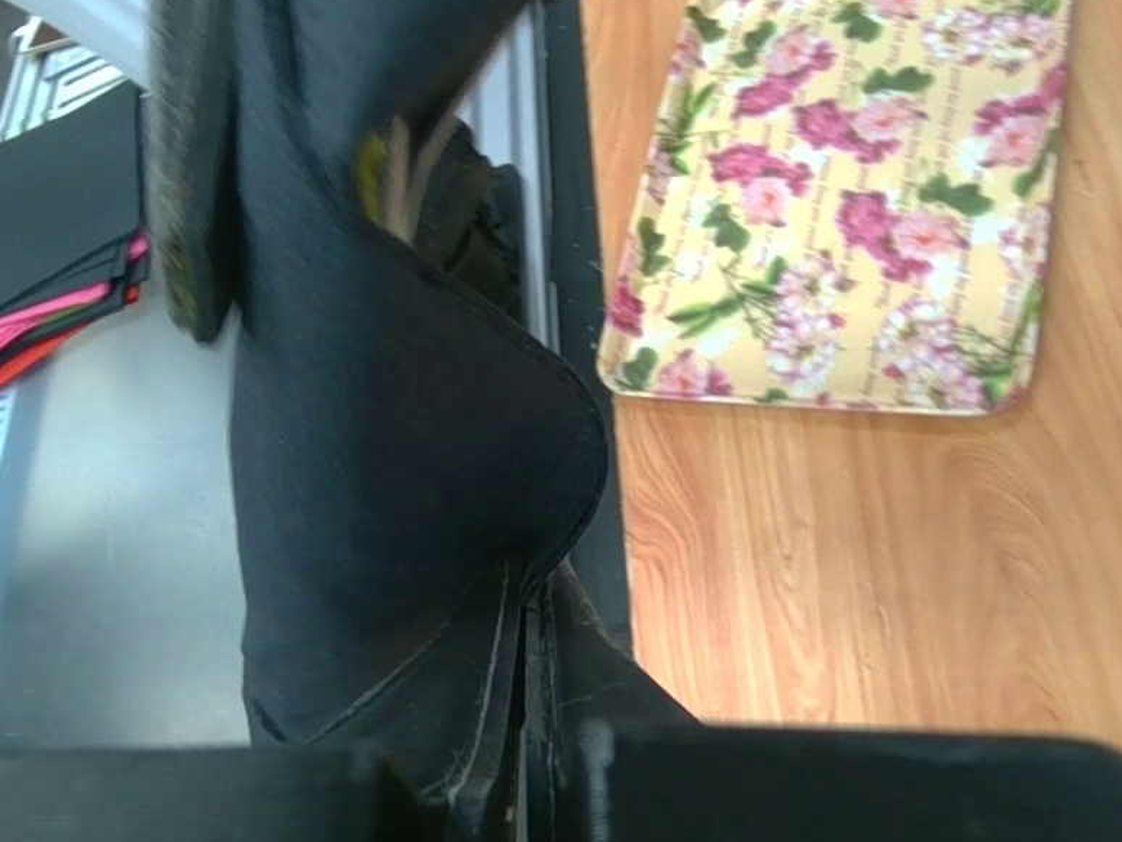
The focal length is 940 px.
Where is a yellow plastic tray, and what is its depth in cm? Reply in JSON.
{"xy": [827, 287], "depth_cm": 49.0}
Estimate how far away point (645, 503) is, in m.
0.493
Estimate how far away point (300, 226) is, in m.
0.076
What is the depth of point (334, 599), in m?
0.122
